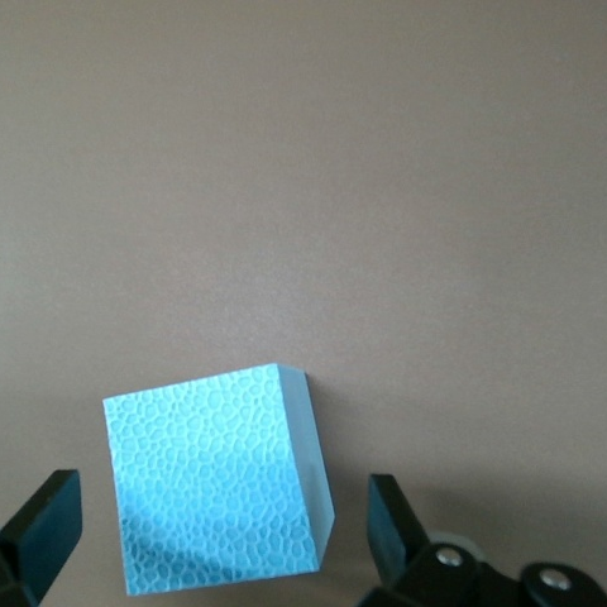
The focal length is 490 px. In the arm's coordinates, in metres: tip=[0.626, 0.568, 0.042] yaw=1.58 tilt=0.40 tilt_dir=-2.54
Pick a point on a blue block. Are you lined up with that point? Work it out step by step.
Blue block: pixel (223, 483)
Spot straight below the gripper: (228, 483)
Gap right in the picture ≈ 0.004 m
Gap up in the picture ≈ 0.003 m
Picture right, in the arm's axes = (cos(yaw), sin(yaw)) = (cos(1.58), sin(1.58)) = (-0.009, 1.000)
Picture up, in the arm's axes = (-sin(yaw), cos(yaw)) = (-1.000, -0.009)
Move = gap right * picture right + gap up * picture up = 0.004 * (-0.009, 1.000) + 0.003 * (-1.000, -0.009) = (-0.003, 0.004) m
Goal = tip + move = (0.626, 0.568) + (-0.003, 0.004) = (0.623, 0.572) m
Length of the move = sqrt((-0.003)^2 + 0.004^2) = 0.005 m
Lined up (within 0.02 m)? 0.005 < 0.02, so yes
